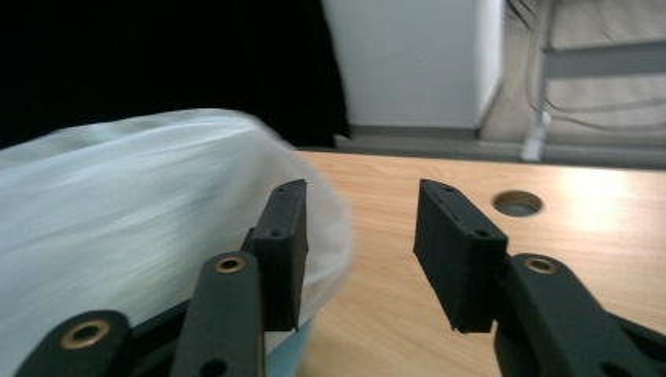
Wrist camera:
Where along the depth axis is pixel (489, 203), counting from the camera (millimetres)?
Estimated at 378 millimetres.
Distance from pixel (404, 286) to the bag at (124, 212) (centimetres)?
It's about 24.7 centimetres.
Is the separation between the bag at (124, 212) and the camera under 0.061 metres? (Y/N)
N.
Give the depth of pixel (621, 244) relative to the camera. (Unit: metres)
I'd say 0.296 metres.
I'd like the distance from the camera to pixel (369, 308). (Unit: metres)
Roughly 0.298 metres.
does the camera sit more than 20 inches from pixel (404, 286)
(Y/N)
N.
